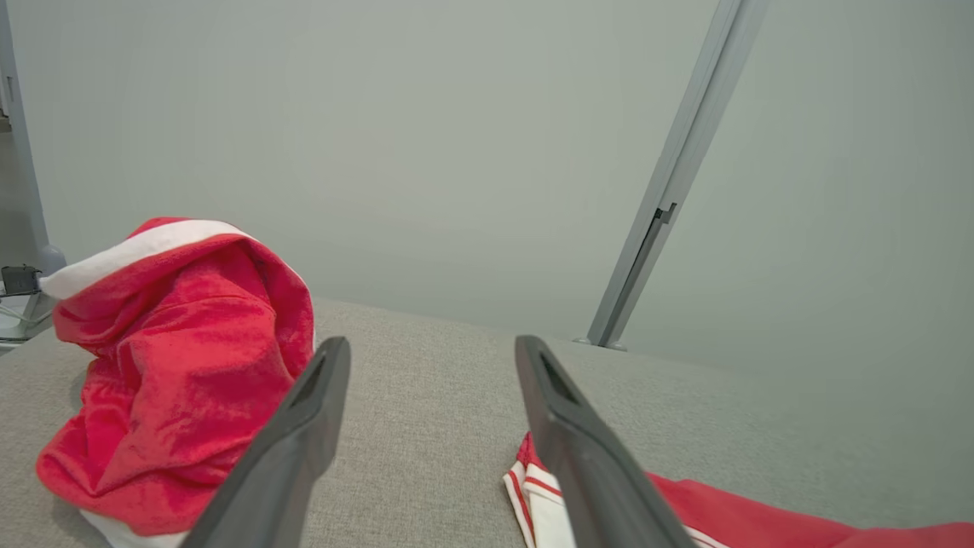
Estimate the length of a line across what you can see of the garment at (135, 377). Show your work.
True span: about 14.1 cm
Endpoints: (53, 492), (240, 231)
Span in pixels = sqrt((240 - 53)^2 + (492 - 231)^2) = 321 px
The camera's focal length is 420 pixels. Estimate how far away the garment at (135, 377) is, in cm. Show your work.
Distance from the camera = focal length * true span / span in pixels = 420 * 14.1 / 321 = 18.4 cm
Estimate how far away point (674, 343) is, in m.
0.79
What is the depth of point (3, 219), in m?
1.33
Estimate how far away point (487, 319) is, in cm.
75.5
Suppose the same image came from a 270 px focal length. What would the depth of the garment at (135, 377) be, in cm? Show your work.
Distance from the camera = focal length * true span / span in pixels = 270 * 14.1 / 321 = 11.9 cm
